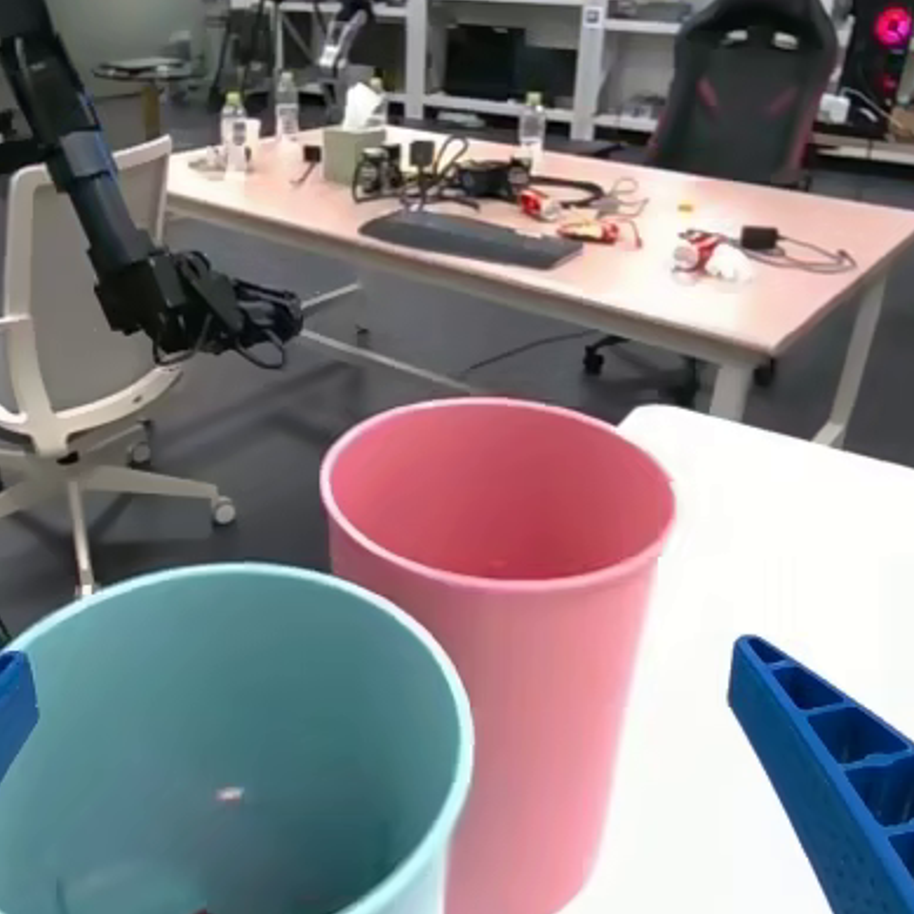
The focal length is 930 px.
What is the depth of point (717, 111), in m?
3.014
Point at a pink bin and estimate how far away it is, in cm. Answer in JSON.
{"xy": [536, 760], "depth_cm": 40.3}
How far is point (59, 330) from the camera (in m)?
1.805
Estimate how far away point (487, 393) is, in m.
2.863
